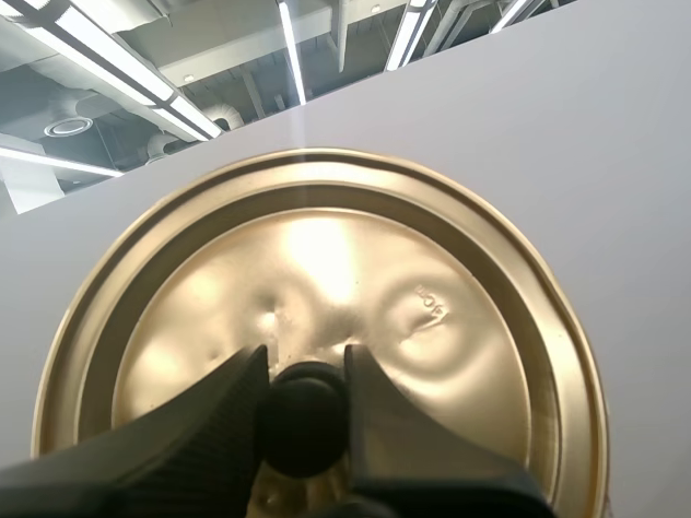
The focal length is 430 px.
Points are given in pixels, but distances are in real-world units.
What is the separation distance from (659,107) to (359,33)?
90.10 inches

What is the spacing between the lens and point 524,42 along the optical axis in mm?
380

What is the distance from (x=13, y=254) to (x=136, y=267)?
0.901 feet

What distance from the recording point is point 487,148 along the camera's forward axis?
0.351 meters

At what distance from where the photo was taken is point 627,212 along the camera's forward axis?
0.331 meters

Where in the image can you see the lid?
[323, 259]

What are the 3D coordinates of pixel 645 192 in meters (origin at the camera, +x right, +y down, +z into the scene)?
(0.241, -0.053, 0.333)

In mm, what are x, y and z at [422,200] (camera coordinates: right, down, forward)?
(26, -20, 143)

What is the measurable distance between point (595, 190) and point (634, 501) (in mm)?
237

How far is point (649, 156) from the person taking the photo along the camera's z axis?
34.1 centimetres

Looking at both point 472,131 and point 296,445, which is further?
point 472,131

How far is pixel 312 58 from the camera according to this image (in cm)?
234.1

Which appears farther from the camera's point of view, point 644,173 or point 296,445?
point 644,173

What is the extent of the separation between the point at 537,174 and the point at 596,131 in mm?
66

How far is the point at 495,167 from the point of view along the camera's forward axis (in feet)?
1.137

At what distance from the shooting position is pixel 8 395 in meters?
0.309

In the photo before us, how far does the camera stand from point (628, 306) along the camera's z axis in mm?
319
